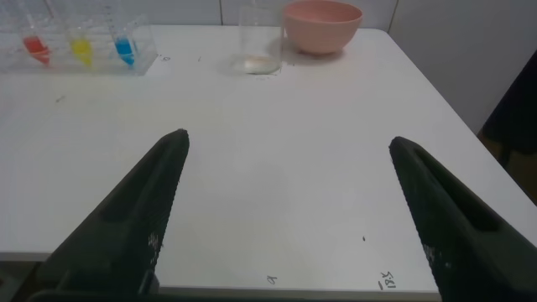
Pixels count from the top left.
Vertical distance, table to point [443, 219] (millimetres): 148
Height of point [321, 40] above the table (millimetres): 42
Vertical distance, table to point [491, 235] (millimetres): 153
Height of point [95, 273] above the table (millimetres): 156
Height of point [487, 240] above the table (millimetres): 153
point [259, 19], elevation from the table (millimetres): 82
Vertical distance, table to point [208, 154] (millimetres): 0
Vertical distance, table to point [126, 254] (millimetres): 152
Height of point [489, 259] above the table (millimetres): 154
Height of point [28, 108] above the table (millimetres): 0
